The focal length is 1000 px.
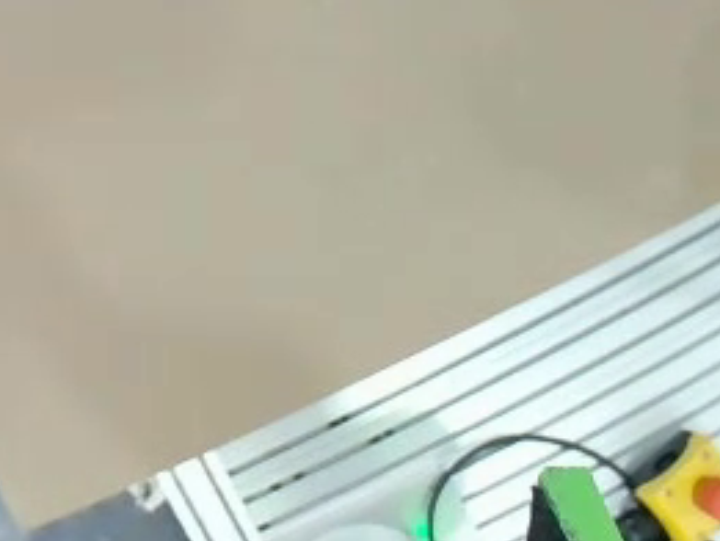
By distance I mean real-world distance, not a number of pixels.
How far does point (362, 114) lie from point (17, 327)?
0.999ft

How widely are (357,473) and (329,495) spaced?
0.107 feet

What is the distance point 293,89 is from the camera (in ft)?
2.361

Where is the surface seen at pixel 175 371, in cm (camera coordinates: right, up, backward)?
(-13.7, -7.6, -73.7)

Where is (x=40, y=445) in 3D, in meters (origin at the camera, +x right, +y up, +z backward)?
(-0.244, -0.137, -0.738)

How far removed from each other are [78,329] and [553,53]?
411mm

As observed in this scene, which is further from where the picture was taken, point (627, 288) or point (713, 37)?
point (627, 288)

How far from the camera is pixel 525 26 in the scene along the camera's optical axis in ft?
2.374

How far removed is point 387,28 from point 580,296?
31.7cm

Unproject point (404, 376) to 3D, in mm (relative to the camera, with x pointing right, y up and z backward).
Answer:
(40, -94, -888)

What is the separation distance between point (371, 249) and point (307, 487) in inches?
10.67

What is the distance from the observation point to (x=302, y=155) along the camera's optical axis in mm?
725

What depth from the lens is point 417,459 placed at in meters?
0.898

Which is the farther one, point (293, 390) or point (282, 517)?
point (282, 517)

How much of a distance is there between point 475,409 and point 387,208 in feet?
0.823

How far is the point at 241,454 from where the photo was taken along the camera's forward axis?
88.9 centimetres

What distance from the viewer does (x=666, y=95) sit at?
0.735 meters

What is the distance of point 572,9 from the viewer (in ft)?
2.375

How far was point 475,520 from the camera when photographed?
2.954 feet

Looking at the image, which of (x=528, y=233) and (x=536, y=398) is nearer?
(x=528, y=233)

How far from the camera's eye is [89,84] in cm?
71.0
